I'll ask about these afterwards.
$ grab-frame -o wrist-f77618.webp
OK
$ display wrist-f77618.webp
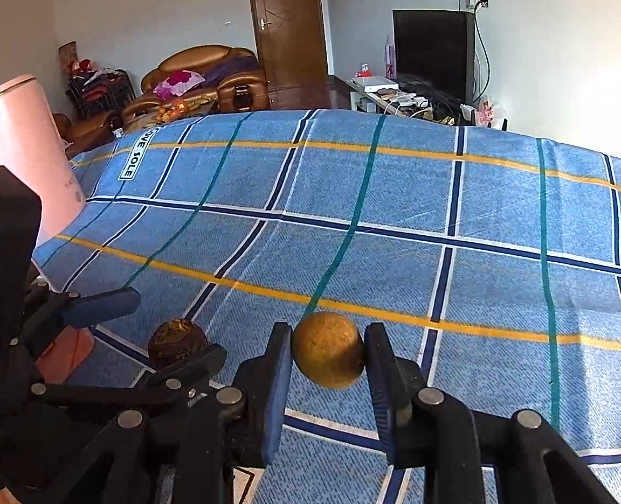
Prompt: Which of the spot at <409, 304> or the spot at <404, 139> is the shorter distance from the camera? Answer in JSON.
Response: {"value": "spot at <409, 304>"}

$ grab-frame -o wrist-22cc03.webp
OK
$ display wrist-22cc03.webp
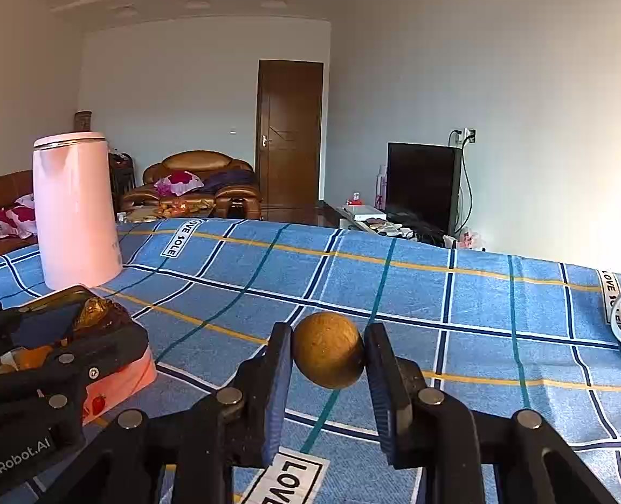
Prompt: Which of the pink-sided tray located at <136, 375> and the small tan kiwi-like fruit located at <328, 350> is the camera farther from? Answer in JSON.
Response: {"value": "pink-sided tray"}

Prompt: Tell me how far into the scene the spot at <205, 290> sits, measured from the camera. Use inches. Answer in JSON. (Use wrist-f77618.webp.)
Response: {"value_in": 9}

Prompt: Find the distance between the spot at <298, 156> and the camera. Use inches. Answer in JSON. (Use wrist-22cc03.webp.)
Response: {"value_in": 173}

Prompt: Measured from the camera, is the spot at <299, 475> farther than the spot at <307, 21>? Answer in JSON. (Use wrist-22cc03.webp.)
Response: {"value": false}

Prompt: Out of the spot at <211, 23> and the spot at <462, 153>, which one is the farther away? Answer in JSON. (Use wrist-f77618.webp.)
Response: {"value": "spot at <211, 23>"}

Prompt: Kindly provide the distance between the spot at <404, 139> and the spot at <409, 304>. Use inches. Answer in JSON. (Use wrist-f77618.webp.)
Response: {"value_in": 6}

